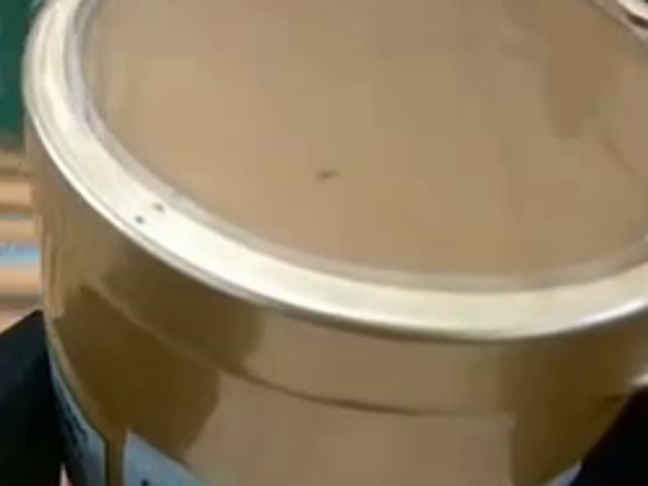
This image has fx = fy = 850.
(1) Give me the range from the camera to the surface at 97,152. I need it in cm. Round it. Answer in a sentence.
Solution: In this image, the depth of the surface at 97,152 is roughly 6cm.
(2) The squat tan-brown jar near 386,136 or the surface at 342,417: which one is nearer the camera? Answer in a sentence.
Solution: Between the squat tan-brown jar near 386,136 and the surface at 342,417, the one more in the foreground is the surface at 342,417.
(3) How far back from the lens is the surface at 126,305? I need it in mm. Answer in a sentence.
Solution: Relative to the camera, the surface at 126,305 sits at a depth of 64mm.
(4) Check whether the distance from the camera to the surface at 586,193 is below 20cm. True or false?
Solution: True.
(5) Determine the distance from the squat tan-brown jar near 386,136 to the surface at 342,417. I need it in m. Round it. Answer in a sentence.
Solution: The straight-line distance between the squat tan-brown jar near 386,136 and the surface at 342,417 is 0.05m.
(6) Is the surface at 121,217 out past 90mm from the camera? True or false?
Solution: False.
